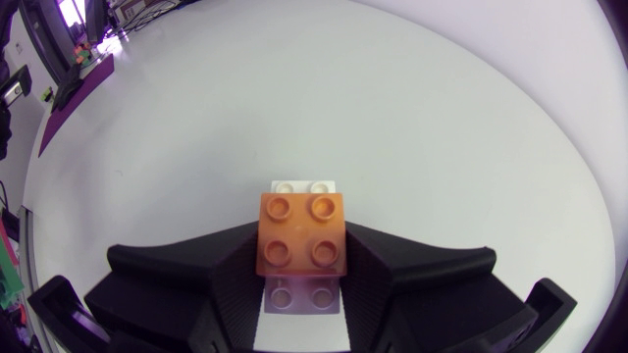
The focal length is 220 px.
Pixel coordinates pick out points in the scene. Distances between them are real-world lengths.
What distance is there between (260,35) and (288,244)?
360 mm

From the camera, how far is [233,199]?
178 mm

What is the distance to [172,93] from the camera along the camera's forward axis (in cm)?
26.6

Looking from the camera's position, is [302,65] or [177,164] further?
[302,65]

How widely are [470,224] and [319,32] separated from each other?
0.34 meters

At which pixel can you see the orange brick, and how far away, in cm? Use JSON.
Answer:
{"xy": [301, 236], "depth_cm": 8.2}

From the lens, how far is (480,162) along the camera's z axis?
18.1 cm

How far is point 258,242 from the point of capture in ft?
0.27

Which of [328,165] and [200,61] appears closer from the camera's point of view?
[328,165]

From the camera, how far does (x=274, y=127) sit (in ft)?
0.71

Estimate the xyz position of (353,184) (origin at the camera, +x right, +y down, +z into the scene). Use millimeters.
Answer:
(39, 16, 179)

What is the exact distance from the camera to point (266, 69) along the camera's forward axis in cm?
27.1

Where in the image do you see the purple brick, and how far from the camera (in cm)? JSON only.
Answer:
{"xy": [301, 296], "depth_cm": 8.6}

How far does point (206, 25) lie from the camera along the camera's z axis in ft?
1.30

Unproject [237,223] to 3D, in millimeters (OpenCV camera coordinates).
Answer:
(-54, 46, 167)

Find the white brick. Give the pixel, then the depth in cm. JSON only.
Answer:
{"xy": [305, 184], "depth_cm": 10.9}

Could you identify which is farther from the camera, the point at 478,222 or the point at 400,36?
the point at 400,36

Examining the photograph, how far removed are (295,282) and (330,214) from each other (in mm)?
34

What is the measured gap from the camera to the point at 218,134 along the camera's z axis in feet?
0.71

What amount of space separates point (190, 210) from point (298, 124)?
130 mm
